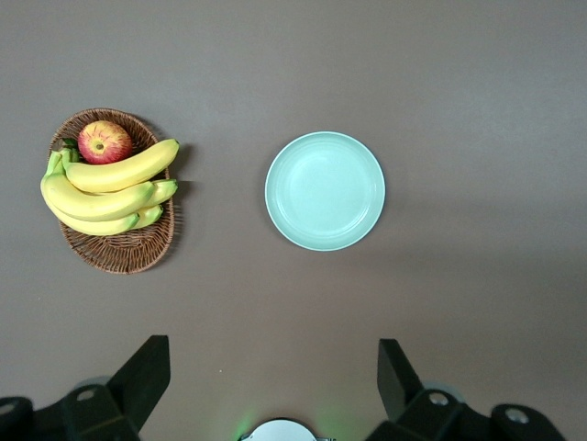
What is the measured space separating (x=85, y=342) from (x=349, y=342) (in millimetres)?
514

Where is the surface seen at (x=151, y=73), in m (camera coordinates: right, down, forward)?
(-0.238, -0.248, 0.580)

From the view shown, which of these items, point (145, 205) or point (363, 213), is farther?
point (363, 213)

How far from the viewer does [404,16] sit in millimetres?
551

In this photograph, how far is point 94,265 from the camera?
61.8 cm

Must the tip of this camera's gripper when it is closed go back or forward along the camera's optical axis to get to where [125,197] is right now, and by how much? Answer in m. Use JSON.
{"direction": "forward", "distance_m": 0.364}

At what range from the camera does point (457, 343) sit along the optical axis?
0.663m

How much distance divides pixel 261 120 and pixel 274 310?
1.112 ft

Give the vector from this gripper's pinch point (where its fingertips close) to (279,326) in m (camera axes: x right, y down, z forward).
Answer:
(-0.022, 0.130, 0.504)

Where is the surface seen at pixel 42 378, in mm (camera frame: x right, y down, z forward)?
(-511, 311, 710)

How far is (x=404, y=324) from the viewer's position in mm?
659

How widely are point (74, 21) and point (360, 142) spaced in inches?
19.76

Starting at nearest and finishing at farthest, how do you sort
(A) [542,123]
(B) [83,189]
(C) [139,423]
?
(C) [139,423] < (B) [83,189] < (A) [542,123]

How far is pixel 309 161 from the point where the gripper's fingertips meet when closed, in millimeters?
467

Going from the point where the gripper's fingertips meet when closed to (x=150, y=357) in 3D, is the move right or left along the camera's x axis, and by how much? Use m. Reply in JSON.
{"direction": "left", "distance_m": 0.044}

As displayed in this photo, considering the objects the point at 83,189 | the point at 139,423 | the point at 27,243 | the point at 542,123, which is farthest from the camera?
the point at 27,243

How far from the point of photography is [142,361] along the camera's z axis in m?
0.125

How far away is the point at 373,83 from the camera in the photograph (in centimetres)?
57.4

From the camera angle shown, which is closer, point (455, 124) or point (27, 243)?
point (455, 124)

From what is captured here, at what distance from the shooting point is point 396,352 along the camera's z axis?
135 mm

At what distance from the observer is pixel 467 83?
0.569 m

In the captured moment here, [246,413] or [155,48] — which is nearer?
[155,48]

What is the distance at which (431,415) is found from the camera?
9.7 cm

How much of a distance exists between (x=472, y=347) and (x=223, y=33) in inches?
27.80

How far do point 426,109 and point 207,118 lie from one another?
0.363 m

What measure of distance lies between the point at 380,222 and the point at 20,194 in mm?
642

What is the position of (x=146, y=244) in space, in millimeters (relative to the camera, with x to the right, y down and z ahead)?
(-267, 36, 630)
